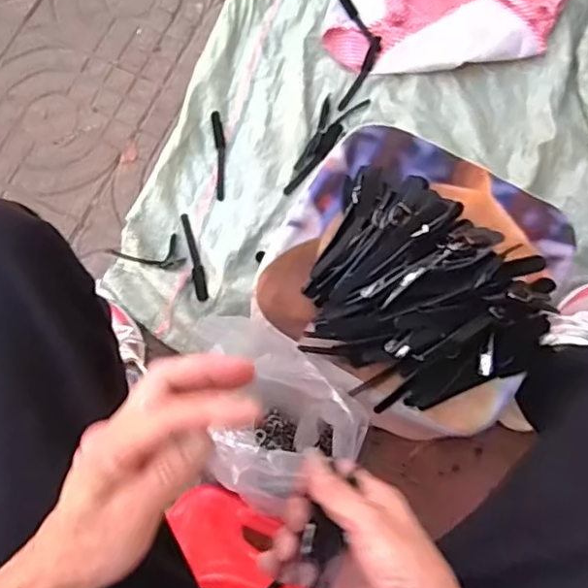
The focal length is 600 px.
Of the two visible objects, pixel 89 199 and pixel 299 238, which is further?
pixel 89 199

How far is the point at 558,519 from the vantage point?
1.359 ft

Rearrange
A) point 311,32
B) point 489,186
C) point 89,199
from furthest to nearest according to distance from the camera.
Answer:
point 311,32
point 89,199
point 489,186

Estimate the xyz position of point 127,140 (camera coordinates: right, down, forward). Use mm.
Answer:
(-255, -236, 891)

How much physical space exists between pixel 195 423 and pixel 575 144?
33.28 inches

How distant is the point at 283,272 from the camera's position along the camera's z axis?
584mm

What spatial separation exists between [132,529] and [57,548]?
0.124 feet

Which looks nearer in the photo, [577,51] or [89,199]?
[89,199]

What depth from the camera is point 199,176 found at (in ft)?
2.883

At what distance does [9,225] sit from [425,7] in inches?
32.95

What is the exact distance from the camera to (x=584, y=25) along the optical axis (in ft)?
3.221

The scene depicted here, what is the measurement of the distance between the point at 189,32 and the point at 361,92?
297 mm

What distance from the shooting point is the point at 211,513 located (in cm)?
71.4

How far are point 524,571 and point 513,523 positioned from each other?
0.109 feet

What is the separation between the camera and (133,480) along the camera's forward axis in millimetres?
292

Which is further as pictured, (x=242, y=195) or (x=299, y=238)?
(x=242, y=195)

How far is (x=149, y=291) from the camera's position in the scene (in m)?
0.830

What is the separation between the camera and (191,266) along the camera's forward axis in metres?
0.846

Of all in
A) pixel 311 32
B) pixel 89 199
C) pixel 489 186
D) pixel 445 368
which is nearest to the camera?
pixel 445 368

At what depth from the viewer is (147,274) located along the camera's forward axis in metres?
0.802

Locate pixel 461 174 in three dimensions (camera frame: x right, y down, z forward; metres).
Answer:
(0.173, -0.126, 0.632)

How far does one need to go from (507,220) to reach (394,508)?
34.9 centimetres

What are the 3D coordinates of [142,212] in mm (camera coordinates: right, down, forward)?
(-221, -118, 850)
